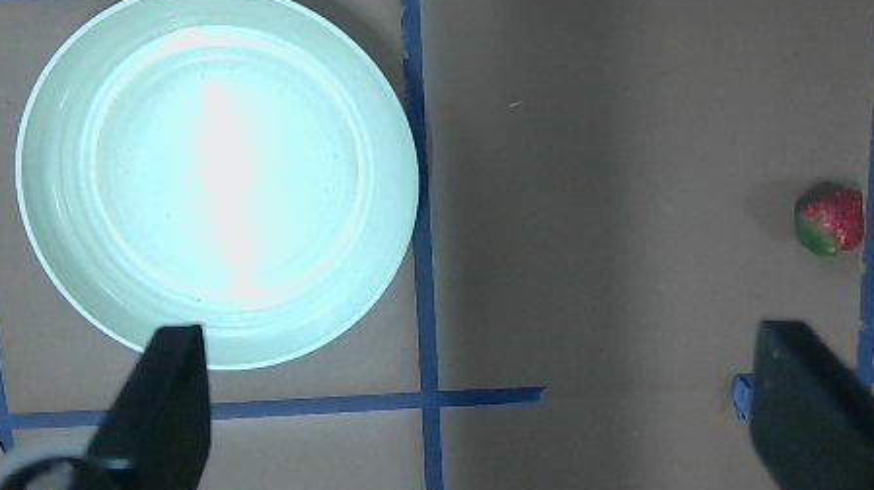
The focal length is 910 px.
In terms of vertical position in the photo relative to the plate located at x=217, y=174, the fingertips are further down.
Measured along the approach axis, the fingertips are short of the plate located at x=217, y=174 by 30 centimetres.
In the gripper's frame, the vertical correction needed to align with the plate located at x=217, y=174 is 5 centimetres down.
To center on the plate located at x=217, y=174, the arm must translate left.
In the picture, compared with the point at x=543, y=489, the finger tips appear higher.
